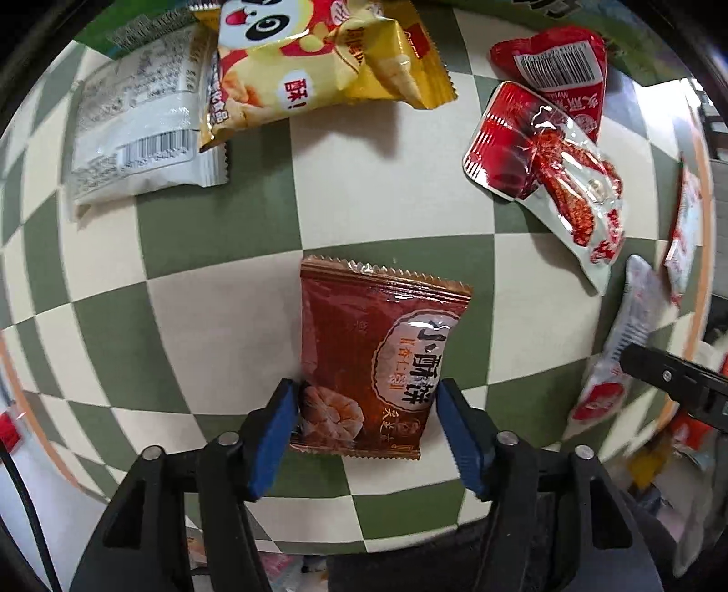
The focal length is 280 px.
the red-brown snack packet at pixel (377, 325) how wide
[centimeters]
5.4 cm.

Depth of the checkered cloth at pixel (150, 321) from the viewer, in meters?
0.099 m.

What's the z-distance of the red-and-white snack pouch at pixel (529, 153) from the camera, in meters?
0.087 m.

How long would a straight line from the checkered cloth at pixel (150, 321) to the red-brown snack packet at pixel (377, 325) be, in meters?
0.102 m.

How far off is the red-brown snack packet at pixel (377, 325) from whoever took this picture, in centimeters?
10.0 cm.

